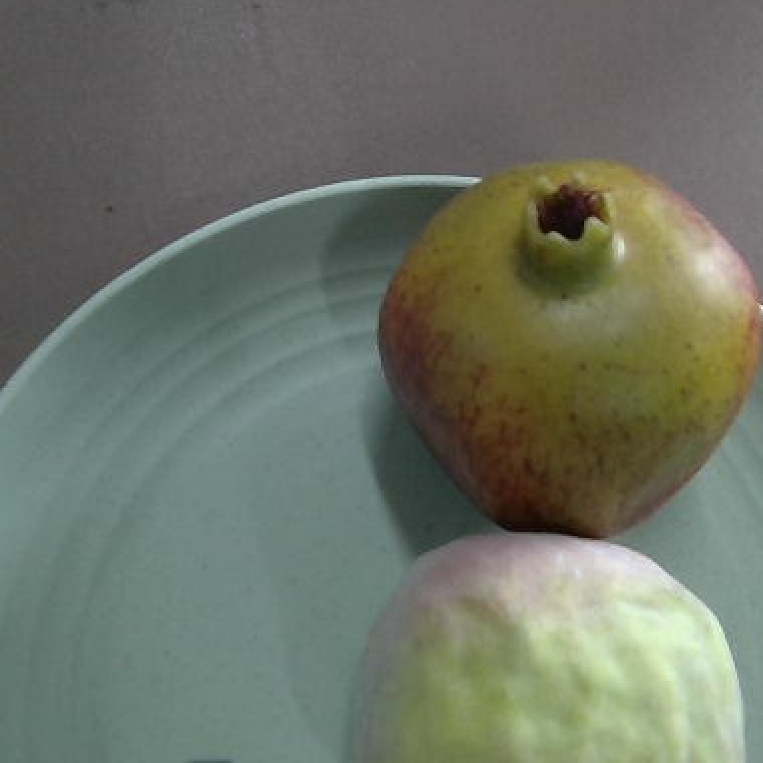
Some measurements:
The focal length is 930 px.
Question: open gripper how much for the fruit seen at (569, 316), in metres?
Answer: I'd say 0.071 metres.

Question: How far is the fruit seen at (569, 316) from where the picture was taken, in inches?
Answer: It's 6.5 inches away.

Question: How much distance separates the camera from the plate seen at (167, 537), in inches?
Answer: That's 8.3 inches.

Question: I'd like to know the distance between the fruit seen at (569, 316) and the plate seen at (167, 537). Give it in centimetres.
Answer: I get 10.9 centimetres.

